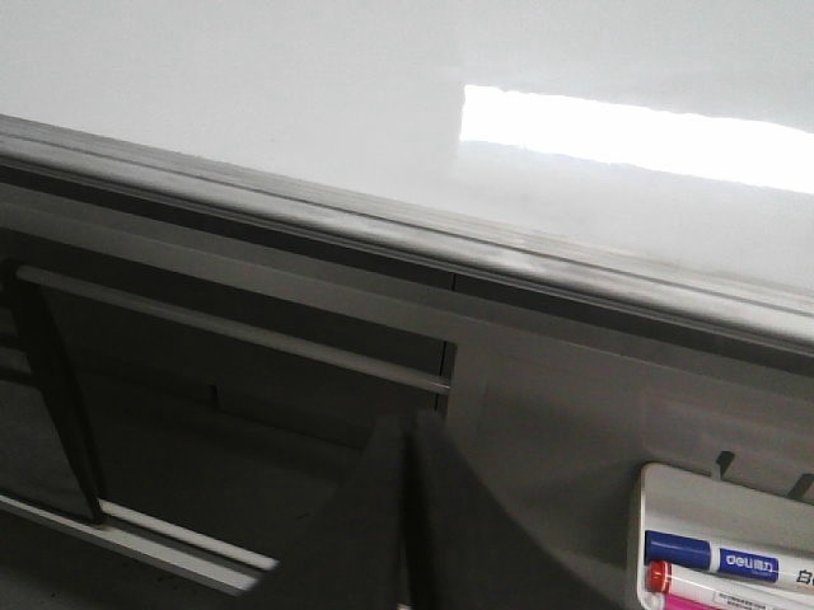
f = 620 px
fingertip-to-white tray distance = 11 inches.
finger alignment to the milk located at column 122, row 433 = Not visible.
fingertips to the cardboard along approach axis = Can't see any cardboard.
